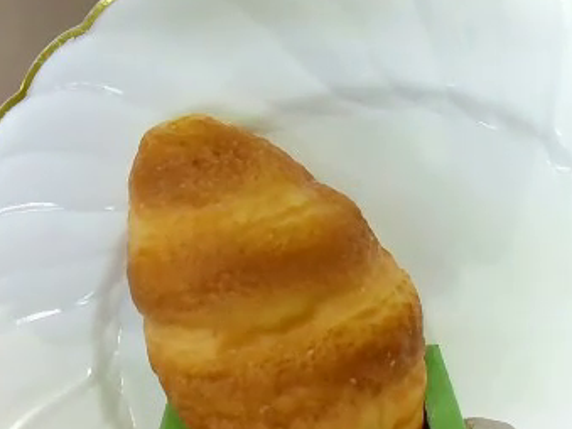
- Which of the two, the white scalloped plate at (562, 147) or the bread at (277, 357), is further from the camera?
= white scalloped plate
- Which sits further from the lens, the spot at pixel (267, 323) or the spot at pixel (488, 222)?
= spot at pixel (488, 222)
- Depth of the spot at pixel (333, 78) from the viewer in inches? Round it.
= 5
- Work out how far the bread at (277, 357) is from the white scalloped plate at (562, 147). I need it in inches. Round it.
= 3
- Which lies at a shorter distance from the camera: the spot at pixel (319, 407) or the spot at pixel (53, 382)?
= spot at pixel (319, 407)
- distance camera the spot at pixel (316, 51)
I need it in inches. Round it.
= 5
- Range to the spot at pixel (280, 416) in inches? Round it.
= 4
